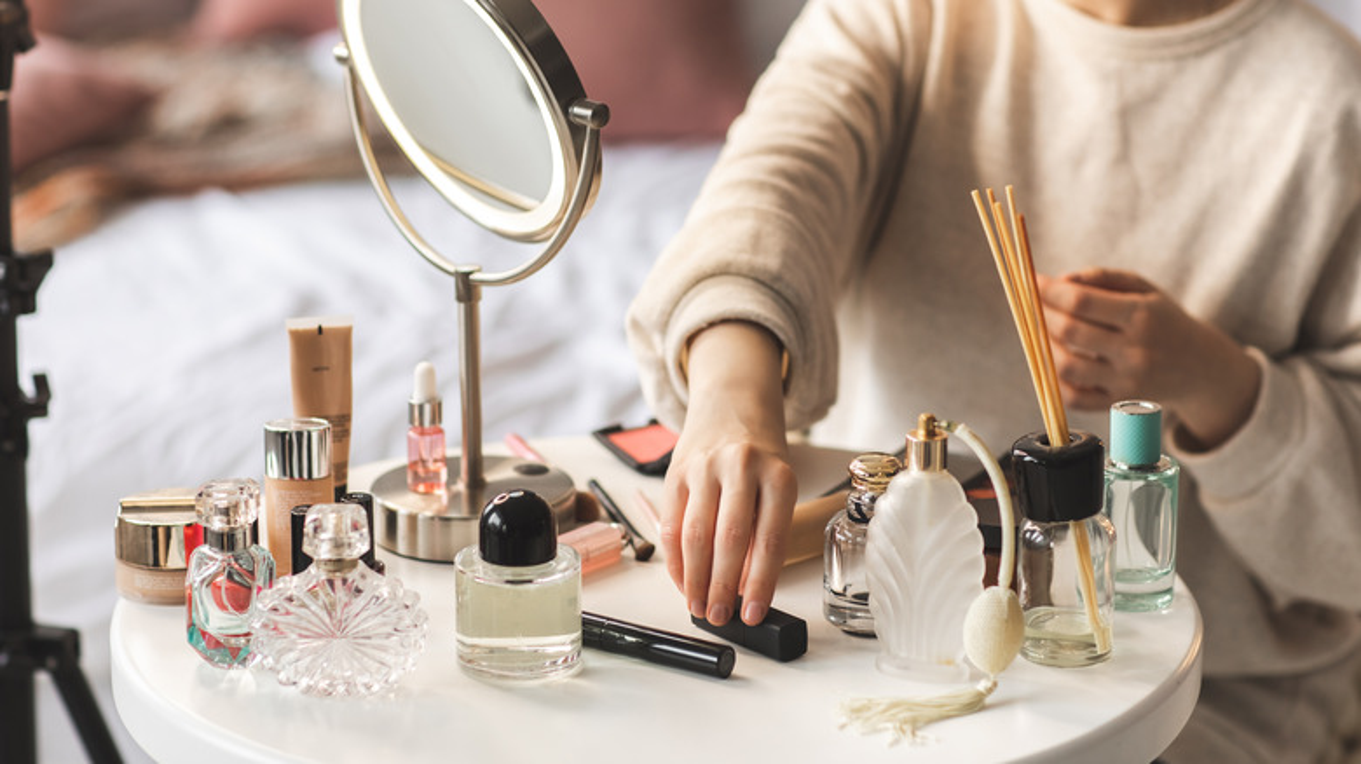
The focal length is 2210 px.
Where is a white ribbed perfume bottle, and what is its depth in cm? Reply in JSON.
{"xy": [339, 614], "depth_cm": 103.6}
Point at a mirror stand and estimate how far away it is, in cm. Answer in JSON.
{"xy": [471, 468], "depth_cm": 125.7}
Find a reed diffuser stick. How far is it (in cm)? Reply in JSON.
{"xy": [1039, 360], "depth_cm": 106.4}
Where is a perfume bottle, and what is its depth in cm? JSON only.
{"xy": [922, 564], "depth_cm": 104.7}
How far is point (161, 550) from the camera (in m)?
1.145
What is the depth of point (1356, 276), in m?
1.521
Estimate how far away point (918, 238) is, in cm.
162.0
